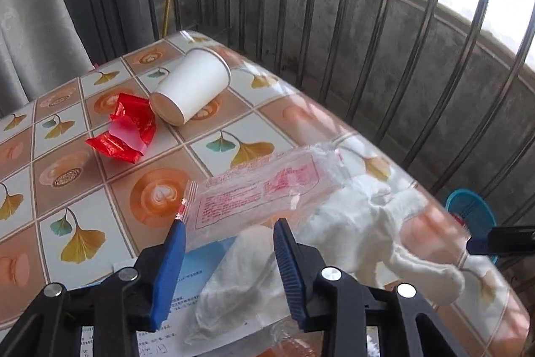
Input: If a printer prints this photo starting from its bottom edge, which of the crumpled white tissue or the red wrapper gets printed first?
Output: the crumpled white tissue
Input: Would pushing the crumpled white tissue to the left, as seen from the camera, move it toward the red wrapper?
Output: yes
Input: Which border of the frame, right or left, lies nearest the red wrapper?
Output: left
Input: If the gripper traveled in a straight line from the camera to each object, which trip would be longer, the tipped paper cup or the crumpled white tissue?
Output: the tipped paper cup
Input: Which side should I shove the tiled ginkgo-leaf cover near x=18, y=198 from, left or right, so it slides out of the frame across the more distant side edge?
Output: left
